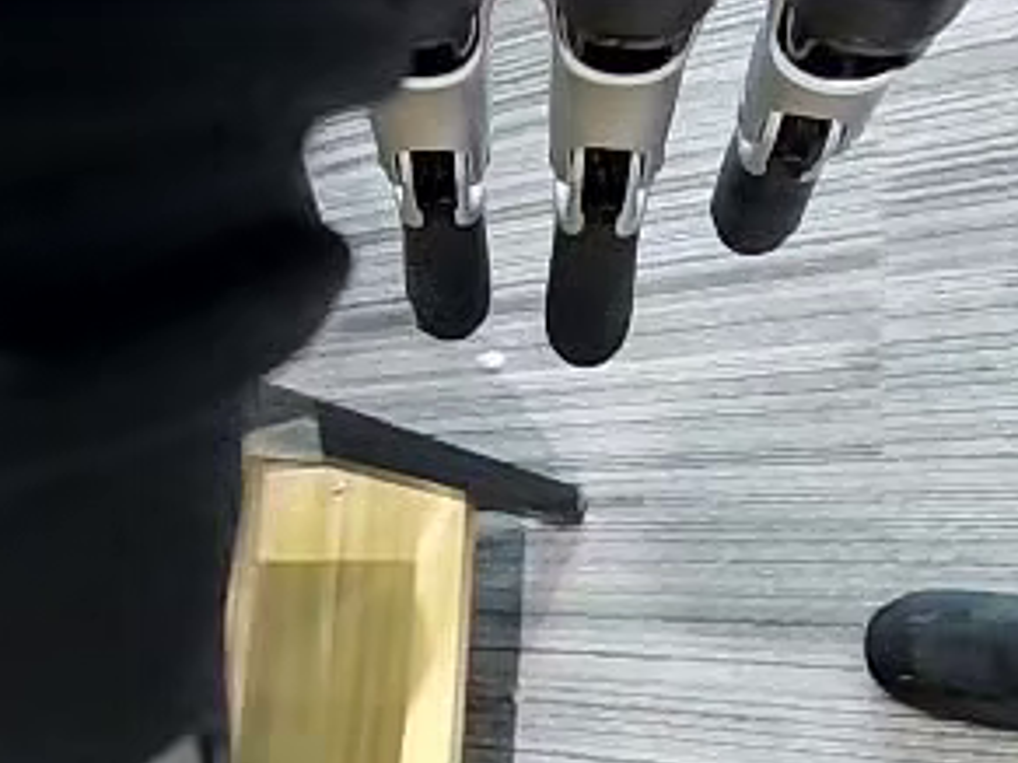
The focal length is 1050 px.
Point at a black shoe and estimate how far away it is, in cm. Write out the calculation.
Position in the image: (1005, 659)
Endpoints: (970, 720), (991, 592)
Size in the image = sqrt((991 - 970)^2 + (720 - 592)^2) = 130 px
Real size: about 6.3 cm
Distance from the camera = focal length * real size / size in the image = 1050 * 6.3 / 130 = 50.9 cm
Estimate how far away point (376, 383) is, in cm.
75.9
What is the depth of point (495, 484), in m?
0.580
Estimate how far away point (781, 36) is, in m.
0.110
